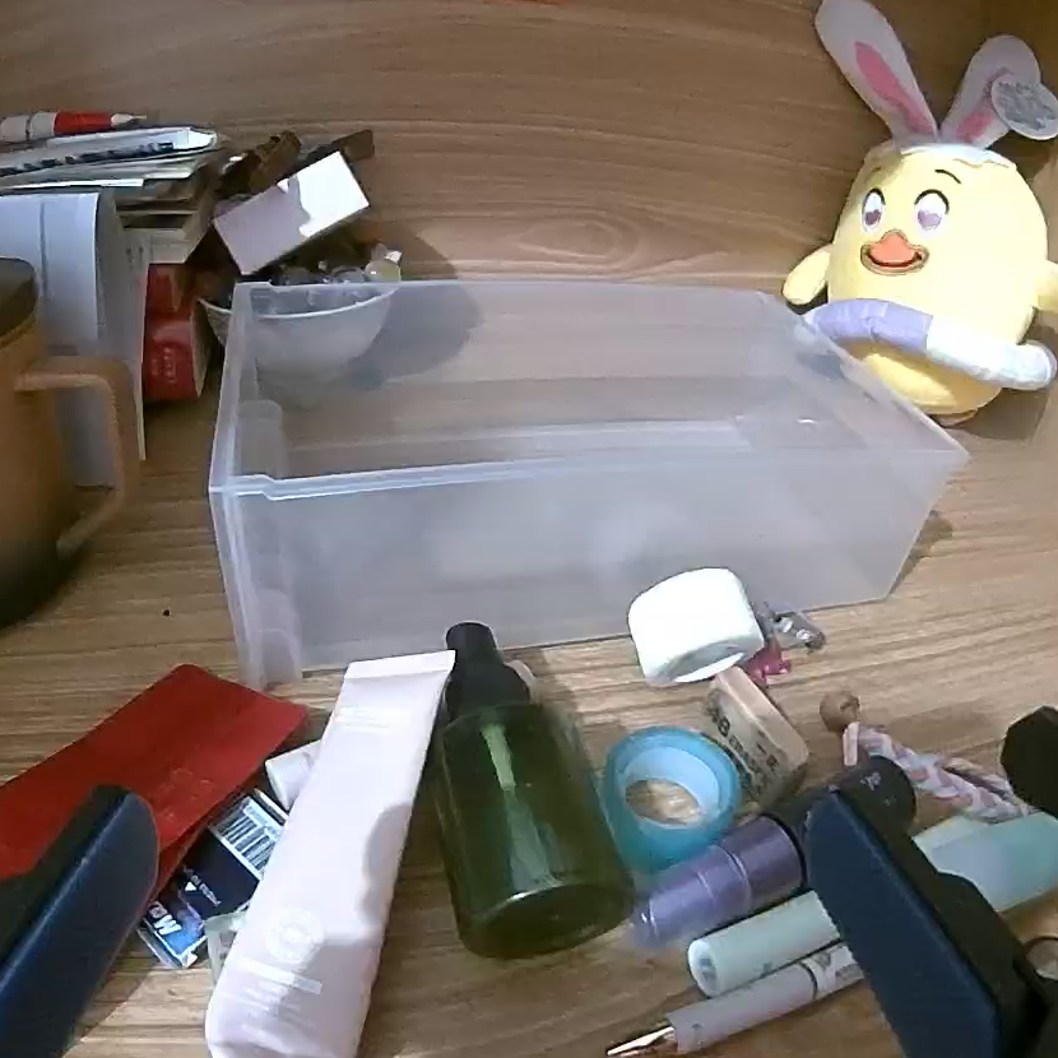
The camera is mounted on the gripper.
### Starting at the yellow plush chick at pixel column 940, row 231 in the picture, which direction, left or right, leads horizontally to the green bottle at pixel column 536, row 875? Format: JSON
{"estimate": "left"}

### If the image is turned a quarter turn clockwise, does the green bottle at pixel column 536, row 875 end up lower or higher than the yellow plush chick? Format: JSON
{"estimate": "higher"}

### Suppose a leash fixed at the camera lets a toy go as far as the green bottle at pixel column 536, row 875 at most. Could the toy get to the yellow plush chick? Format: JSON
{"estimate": "no"}

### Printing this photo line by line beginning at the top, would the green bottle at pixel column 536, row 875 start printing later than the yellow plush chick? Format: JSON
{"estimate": "yes"}

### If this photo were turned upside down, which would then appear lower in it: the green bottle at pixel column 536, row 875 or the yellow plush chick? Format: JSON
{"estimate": "the yellow plush chick"}

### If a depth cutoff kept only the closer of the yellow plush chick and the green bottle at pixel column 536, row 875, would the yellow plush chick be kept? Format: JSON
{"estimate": "no"}

